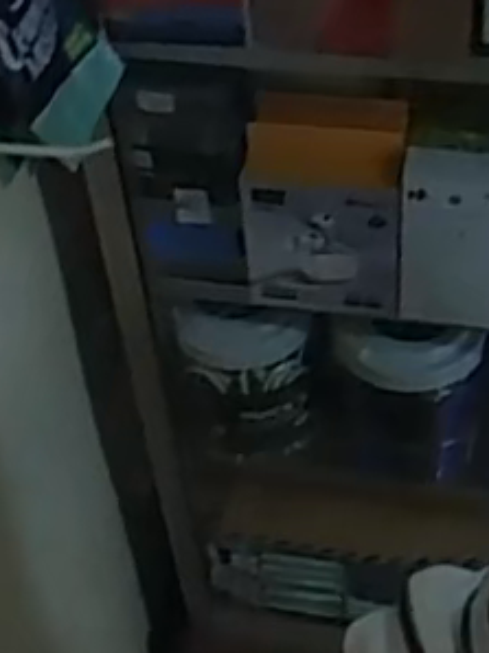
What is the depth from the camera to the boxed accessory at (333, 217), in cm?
86.5
